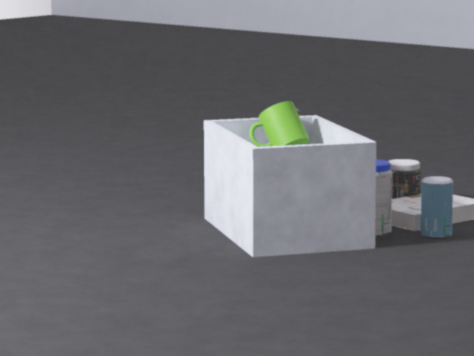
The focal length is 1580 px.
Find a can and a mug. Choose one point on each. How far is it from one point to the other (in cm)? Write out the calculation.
Can: at (436, 207), depth ~ 330.4 cm
Mug: at (281, 126), depth ~ 342.5 cm
Offset in the image plane ~ 36.5 cm
Depth offset = 342.5 - 330.4 = 12.1 cm
Distance = sqrt(offset in the image plane**2 + depth offset**2) = sqrt(36.5**2 + 12.1**2) = 38.5 cm
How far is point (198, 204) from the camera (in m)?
3.679
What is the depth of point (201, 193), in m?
3.808
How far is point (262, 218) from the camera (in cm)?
315.9
